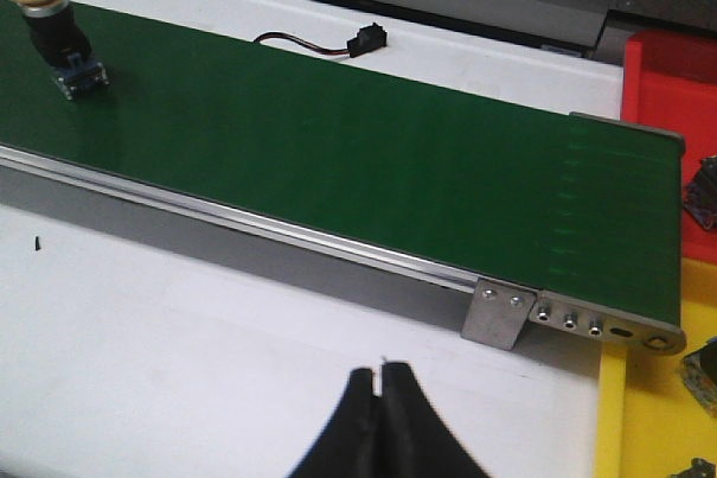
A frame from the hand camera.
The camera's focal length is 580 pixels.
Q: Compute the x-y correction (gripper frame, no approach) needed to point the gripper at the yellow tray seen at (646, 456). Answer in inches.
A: Right: 6.0 inches and down: 6.3 inches
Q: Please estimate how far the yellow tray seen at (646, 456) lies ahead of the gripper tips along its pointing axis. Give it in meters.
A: 0.181 meters
